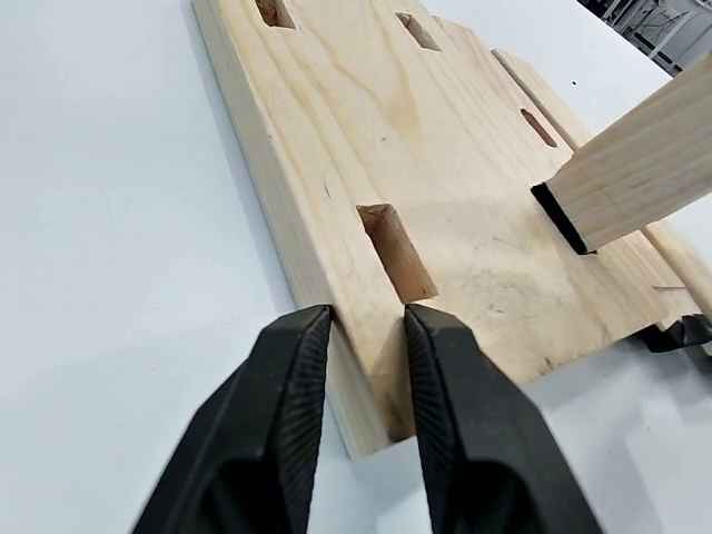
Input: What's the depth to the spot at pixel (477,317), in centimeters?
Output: roughly 10.7 centimeters
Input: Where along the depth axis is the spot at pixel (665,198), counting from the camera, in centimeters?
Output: roughly 12.4 centimeters
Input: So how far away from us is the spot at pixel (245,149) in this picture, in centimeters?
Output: roughly 13.7 centimeters
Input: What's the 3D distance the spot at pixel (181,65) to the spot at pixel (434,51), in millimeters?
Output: roughly 135 millimeters
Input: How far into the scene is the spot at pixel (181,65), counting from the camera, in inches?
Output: roughly 6.4 inches
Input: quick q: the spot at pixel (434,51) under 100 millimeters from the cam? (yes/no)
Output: no
